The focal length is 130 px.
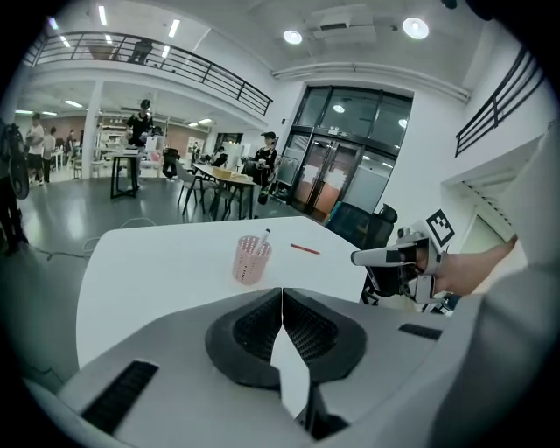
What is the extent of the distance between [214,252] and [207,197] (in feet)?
9.323

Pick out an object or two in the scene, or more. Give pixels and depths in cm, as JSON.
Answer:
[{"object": "marker", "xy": [265, 236], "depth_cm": 35.3}]

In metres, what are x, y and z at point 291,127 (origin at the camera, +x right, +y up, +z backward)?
(0.381, 3.496, -4.114)

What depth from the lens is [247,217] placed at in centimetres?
225.1

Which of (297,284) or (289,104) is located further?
(289,104)

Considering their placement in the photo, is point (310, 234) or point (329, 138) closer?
point (310, 234)

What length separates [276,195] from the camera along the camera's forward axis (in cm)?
465.8

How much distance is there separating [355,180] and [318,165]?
3.996ft

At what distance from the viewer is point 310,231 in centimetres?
84.6

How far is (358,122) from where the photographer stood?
119.43 inches

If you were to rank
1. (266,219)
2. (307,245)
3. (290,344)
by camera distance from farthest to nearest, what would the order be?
(266,219), (307,245), (290,344)

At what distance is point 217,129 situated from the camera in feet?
15.100

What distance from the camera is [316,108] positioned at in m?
3.638

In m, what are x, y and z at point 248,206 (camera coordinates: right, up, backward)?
(-0.551, 0.311, -2.155)

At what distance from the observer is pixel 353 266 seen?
23.85 inches

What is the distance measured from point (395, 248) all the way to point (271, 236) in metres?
0.496

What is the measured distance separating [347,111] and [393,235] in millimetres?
3896

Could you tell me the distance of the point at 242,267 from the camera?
0.310 m
